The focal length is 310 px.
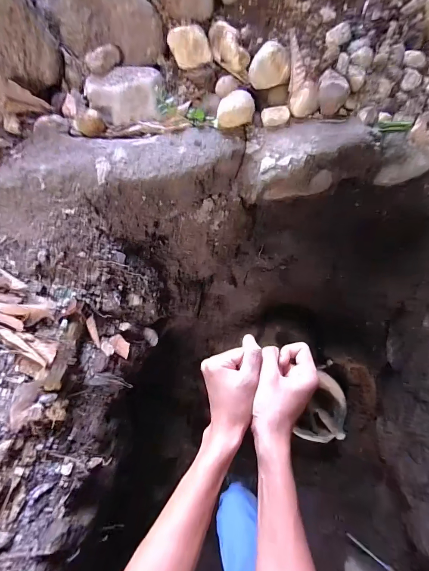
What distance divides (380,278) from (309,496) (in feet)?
2.83

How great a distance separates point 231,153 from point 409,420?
83.0cm

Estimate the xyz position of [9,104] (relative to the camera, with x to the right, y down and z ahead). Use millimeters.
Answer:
(-401, -354, 600)

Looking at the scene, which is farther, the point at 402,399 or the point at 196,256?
the point at 402,399

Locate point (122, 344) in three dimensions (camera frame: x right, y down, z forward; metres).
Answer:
(-0.192, 0.123, 0.639)

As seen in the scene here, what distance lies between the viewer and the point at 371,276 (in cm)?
93.1

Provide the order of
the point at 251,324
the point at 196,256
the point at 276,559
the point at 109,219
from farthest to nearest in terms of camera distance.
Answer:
the point at 251,324 → the point at 196,256 → the point at 109,219 → the point at 276,559

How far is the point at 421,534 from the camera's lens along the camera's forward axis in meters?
0.79

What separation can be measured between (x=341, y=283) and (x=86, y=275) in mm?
781

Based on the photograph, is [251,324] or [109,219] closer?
[109,219]

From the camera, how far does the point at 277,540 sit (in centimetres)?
31.0

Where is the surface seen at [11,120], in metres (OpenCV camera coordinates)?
(-0.398, -0.325, 0.603)

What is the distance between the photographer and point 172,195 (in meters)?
0.60

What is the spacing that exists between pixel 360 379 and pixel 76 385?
0.99m

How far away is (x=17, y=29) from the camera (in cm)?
55.7

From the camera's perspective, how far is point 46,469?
0.54m

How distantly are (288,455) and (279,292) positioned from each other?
0.78m

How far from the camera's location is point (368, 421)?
1.09 m

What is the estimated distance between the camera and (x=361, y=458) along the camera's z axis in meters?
1.08

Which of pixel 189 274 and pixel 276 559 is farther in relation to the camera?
pixel 189 274

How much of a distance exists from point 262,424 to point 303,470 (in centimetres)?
105.6

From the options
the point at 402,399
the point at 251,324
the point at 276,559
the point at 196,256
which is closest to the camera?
the point at 276,559

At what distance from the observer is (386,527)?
97.2cm
